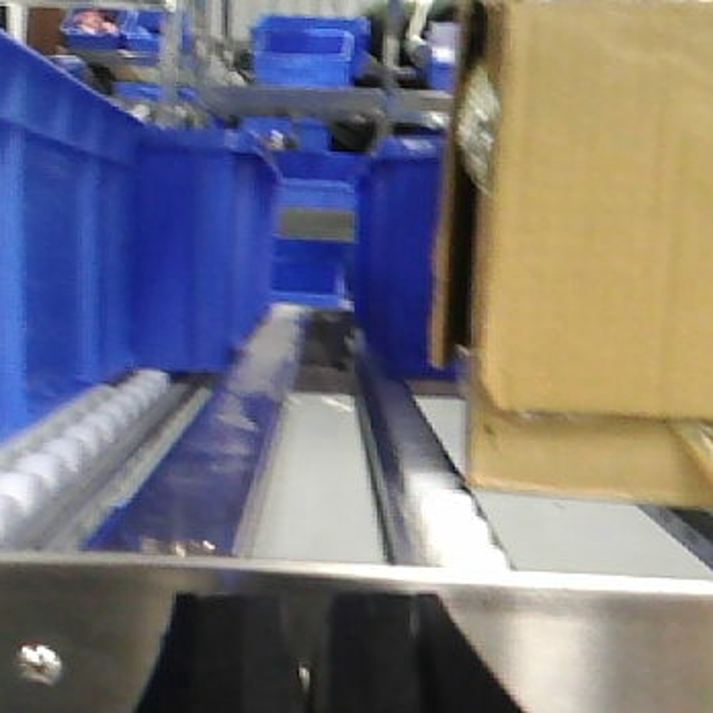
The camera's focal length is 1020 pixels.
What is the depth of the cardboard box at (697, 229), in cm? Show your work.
Actual size ≈ 18.7 cm
Edges: (695, 504), (700, 2)
Apparent size = sqrt((700 - 695)^2 + (504 - 2)^2) = 502 px
Distance = focal length * actual size / apparent size = 1020 * 18.7 / 502 = 38.0 cm
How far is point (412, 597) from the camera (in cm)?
11.0
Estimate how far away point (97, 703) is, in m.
0.231
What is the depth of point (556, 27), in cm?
38.1
